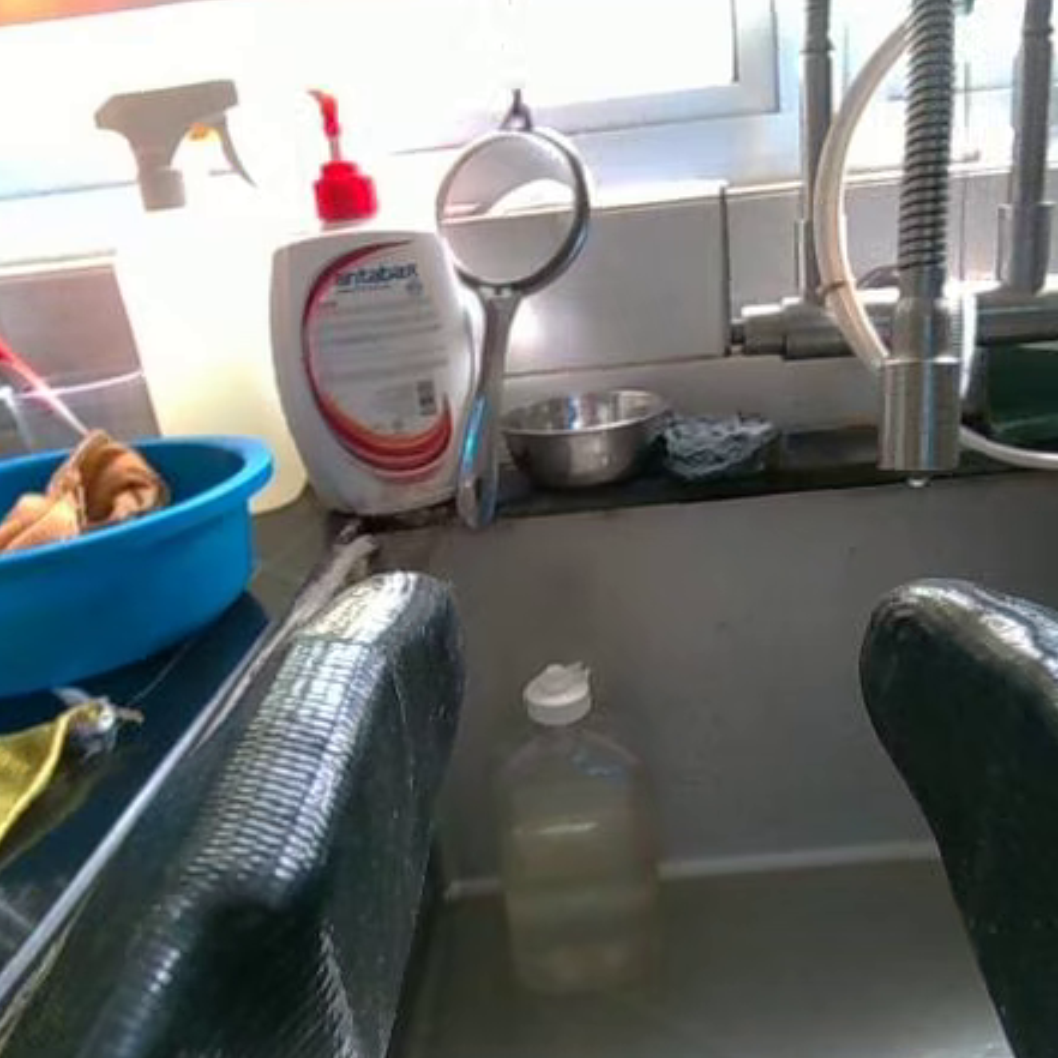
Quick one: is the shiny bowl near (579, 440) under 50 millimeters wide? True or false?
False.
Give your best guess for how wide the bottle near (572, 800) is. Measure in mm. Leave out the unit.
76
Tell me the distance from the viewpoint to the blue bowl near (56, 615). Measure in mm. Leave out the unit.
313
